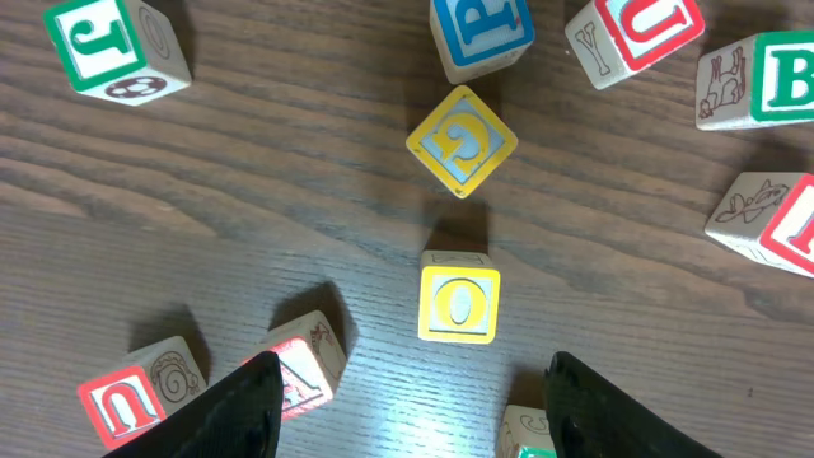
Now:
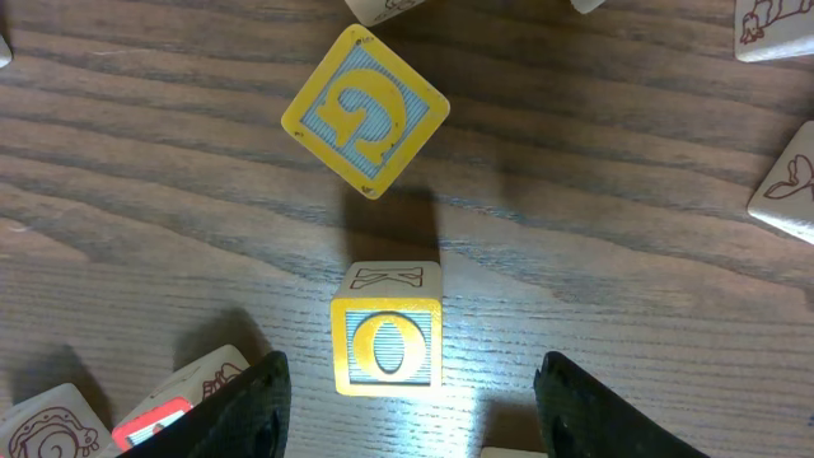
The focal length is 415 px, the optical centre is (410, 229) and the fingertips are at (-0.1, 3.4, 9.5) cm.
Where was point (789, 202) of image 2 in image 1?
[730, 224]
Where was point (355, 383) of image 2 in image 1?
[432, 330]
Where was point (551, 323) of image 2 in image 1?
[565, 306]
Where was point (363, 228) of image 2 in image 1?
[434, 226]
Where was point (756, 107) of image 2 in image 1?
[709, 160]
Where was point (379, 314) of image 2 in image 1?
[456, 279]
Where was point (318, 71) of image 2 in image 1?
[435, 112]
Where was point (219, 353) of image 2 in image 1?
[313, 314]
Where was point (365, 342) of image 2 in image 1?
[444, 300]
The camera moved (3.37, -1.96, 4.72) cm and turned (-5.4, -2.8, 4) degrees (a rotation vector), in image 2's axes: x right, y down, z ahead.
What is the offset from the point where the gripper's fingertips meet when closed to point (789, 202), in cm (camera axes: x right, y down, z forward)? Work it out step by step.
In image 1: (730, 224)
Lens distortion: small
Corrected for the turn = (730, 224) rotated by (5.4, 2.8, -4) degrees = (764, 160)
Shift in y = 160 - 202 = -42 px
Pixels from centre = 160 - 229 = -69 px
Depth = (focal length * move down - pixels from centre * move ahead) / shift = (415 * (-1.96) - (-69) * 4.72) / (-42) = (-813.4 - (-325.68)) / (-42) = -487.72 / (-42) = 11.6 cm
Right of the camera ≈ 10.8 cm
Down from the camera ≈ -0.8 cm
From the fingertips = (right, down, depth) - fingertips = (10.8, -0.8, 11.6) - (-0.1, 3.4, 9.5) = (10.9, -4.2, 2.1) cm
Between the fingers? no
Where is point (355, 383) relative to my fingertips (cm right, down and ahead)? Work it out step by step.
In image 1: (432, 330)
Lens distortion: small
Corrected for the turn = (432, 330) rotated by (5.4, 2.8, -4) degrees = (457, 287)
Shift in x = 457 - 355 = 102 px
Pixels from centre = 457 - 410 = 47 px
Depth = (focal length * move right - pixels from centre * move ahead) / shift = (415 * 3.37 - 47 * 4.72) / 102 = (1398.55 - 221.84) / 102 = 1176.71 / 102 = 11.5 cm
Right of the camera = (x - centre x) * depth / focal length = (355 - 410) * 11.5 / 415 = -1.5 cm
Down from the camera = (y - centre y) * depth / focal length = (383 - 229) * 11.5 / 415 = 4.3 cm
From the fingertips = (right, down, depth) - fingertips = (-1.5, 4.3, 11.5) - (-0.1, 3.4, 9.5) = (-1.4, 0.9, 2.0) cm
Between the fingers? maybe
